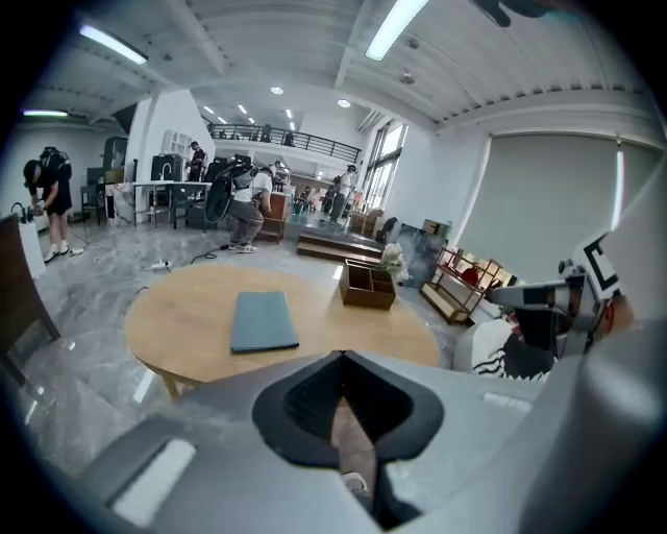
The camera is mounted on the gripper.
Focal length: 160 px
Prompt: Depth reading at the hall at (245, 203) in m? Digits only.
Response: 1.40

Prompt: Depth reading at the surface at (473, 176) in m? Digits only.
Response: 1.48

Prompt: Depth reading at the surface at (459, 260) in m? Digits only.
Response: 1.93

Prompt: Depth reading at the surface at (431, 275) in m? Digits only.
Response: 2.01

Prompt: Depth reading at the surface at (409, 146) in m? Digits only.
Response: 2.80

